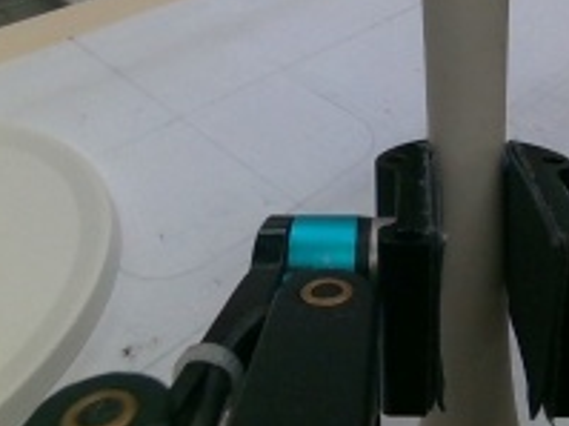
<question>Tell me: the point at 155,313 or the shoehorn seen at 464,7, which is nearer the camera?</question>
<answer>The shoehorn seen at 464,7.</answer>
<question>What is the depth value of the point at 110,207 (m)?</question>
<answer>About 0.292 m.</answer>
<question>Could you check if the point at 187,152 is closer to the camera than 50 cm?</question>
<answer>Yes.</answer>
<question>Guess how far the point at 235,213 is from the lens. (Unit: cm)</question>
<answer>About 29.5 cm.</answer>
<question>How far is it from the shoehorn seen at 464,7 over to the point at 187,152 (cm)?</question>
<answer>About 25.6 cm.</answer>
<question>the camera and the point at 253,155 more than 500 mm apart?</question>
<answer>No.</answer>
